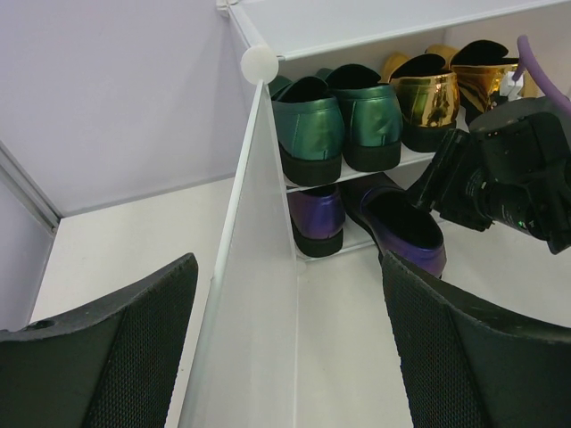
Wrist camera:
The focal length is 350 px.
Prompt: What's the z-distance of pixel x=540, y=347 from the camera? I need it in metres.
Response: Roughly 0.053 metres

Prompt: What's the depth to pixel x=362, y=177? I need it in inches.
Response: Roughly 20.6 inches

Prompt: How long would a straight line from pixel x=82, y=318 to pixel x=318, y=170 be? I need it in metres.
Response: Roughly 0.374 metres

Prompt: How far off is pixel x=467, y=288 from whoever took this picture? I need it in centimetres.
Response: Roughly 50.0 centimetres

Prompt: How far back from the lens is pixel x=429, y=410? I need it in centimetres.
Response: Roughly 9.6 centimetres

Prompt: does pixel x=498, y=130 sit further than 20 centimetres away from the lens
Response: Yep

